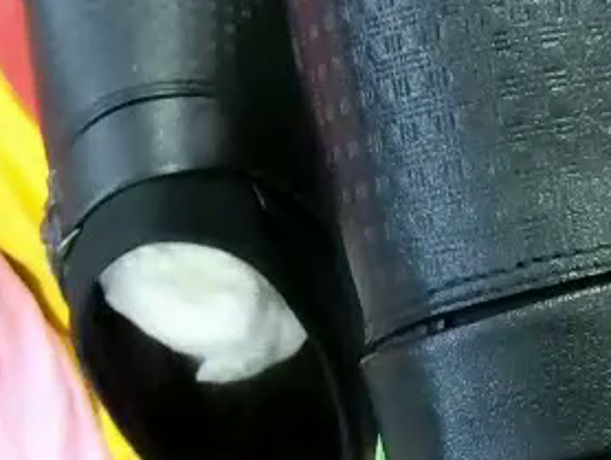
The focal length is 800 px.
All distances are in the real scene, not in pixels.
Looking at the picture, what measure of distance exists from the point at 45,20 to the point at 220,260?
0.286 ft

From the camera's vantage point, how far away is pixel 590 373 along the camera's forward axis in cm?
8.4

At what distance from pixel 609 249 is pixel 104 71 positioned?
0.152 m

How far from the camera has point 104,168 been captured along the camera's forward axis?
19.3cm

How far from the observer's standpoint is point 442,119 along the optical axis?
0.303 ft

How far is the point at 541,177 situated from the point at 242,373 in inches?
6.65

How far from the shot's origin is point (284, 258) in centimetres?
19.5

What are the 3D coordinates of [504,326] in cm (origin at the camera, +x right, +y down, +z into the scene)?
(2.2, 1.1, 8.8)

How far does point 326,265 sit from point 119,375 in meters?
0.069

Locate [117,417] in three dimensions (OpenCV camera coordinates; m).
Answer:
(-0.055, 0.053, 0.223)

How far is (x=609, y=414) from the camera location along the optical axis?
84mm

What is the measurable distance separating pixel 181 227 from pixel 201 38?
0.053 metres

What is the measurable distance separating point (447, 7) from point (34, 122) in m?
0.556

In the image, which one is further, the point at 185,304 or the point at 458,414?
the point at 185,304

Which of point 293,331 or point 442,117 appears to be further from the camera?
point 293,331

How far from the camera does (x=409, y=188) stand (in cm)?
9.5

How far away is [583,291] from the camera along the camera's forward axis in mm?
85

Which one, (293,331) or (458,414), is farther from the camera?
(293,331)

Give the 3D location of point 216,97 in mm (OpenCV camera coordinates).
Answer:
(-23, -33, 197)

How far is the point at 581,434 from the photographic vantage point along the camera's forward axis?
8.4cm

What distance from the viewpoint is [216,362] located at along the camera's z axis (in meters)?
0.235
